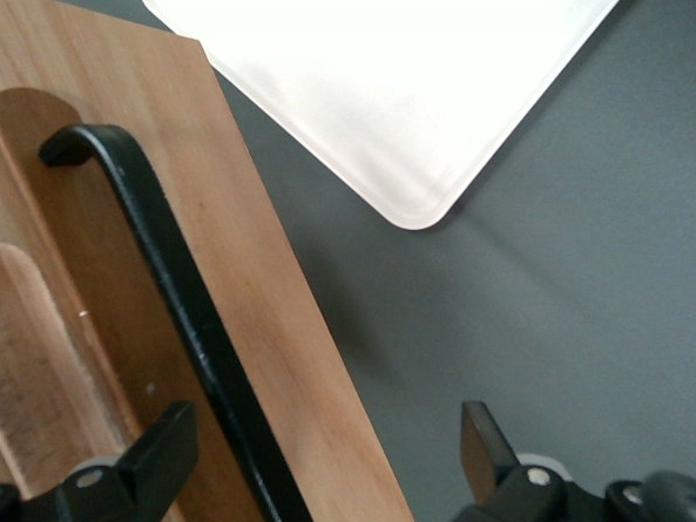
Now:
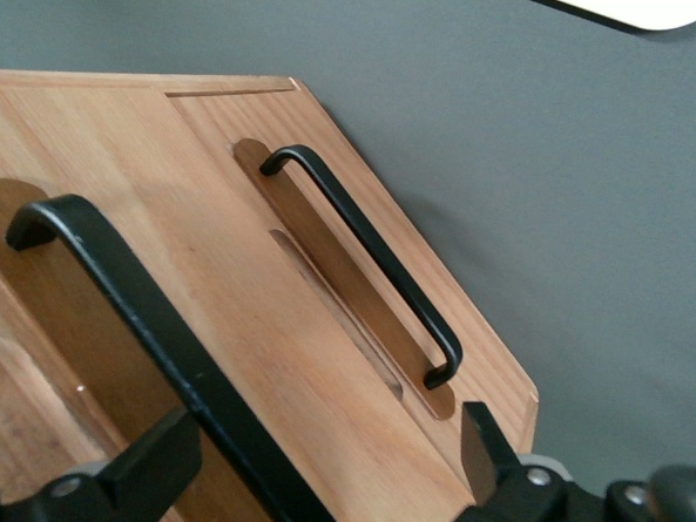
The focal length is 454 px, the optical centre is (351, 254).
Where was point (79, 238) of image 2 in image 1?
moved
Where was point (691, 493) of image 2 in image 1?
on the gripper
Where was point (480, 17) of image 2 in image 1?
[302, 169]
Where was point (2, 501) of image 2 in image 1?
on the gripper
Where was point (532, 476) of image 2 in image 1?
on the gripper
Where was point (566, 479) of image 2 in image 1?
on the gripper
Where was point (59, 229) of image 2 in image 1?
moved
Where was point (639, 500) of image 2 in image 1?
on the gripper
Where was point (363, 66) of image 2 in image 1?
hidden
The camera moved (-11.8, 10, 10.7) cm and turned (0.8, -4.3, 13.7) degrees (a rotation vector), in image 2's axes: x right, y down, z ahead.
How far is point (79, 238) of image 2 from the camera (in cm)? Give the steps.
Same point in image 1: it moved, so can't triangulate
Estimated depth: about 12.1 cm
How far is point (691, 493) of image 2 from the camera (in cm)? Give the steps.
Same point in image 1: it moves with the camera, so can't triangulate
Estimated depth: about 8.3 cm
